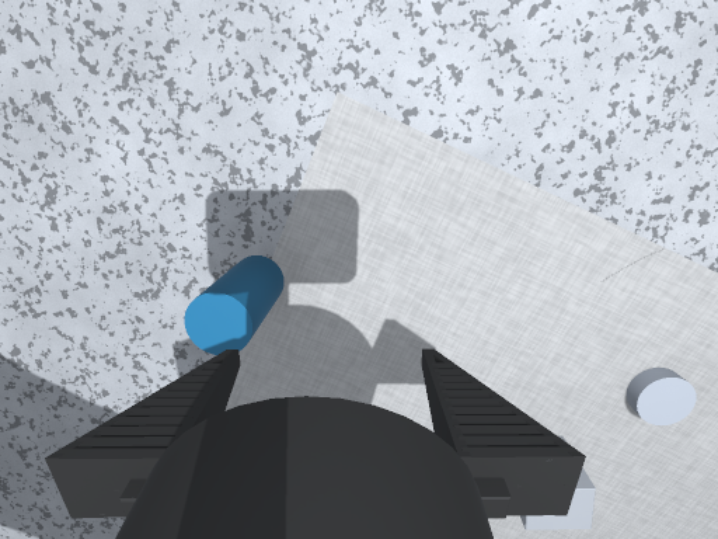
Say whether the cap @ column 661, row 396 is located less than 20 inches from the camera that shot this.
Yes.

From the camera, how far is the cylinder @ column 234, row 305? Tell me briefly.
Estimated at 6.8 inches.

How far do you reckon the spot at pixel column 675, row 521 is from the cylinder @ column 234, row 305? Tell me briefly.
Estimated: 12.8 inches.

Can you tell how far the spot at pixel column 183, row 225 is from the camera? Answer in a sentence.
It's about 9.1 inches away.

What's the range from the camera to the spot at pixel column 171, row 14? Tell me briefly.
Somewhere near 7.8 inches.

